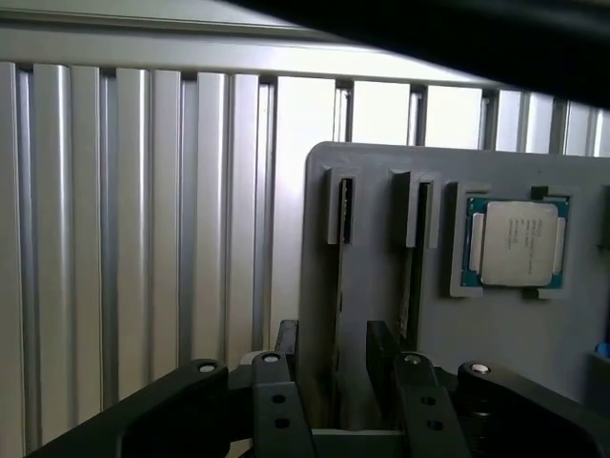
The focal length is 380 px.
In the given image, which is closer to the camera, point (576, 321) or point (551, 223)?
point (551, 223)

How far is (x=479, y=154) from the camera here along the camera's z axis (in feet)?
0.650

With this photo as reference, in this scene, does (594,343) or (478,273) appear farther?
(594,343)

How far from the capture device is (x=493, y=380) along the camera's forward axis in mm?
98

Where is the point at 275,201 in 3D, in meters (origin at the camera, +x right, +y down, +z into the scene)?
(-0.015, -0.017, 0.200)

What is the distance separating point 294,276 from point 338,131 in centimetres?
8.1

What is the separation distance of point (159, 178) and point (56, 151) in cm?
5.4

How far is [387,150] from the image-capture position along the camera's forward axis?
7.70 inches

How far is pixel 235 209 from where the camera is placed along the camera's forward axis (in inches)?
7.89

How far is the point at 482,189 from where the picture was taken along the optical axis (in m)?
0.186

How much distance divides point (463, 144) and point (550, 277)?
3.22 inches

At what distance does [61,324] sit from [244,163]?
0.131 metres

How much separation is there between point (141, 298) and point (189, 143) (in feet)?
0.284

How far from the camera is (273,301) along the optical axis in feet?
0.664

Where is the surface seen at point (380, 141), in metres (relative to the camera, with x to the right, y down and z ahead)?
(0.041, -0.049, 0.201)

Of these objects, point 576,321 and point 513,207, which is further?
point 576,321

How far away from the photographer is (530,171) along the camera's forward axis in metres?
0.199

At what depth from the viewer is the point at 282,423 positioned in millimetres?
79

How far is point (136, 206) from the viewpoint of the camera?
19.8 centimetres

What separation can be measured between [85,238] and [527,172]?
0.783 ft

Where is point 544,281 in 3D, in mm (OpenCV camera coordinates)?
(122, 25, 189)
